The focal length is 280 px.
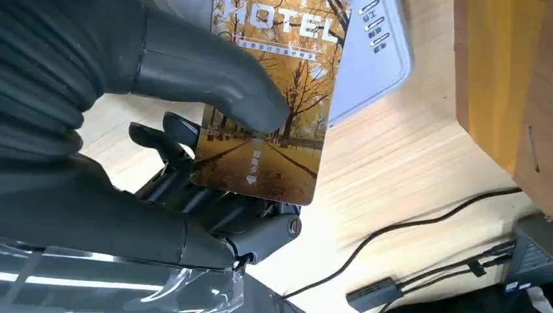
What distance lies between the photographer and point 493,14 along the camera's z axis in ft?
0.413

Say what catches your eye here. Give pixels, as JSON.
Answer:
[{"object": "light wooden bench", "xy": [391, 189]}]

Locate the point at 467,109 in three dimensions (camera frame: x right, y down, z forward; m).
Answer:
(0.127, -0.032, 0.186)

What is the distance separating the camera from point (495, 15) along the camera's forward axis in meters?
0.124

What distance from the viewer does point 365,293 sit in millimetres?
398

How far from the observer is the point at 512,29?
0.117m

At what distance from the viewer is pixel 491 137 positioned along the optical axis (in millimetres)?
169

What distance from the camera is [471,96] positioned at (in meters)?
0.174

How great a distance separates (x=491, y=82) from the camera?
0.482 ft

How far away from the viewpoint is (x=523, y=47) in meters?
0.115
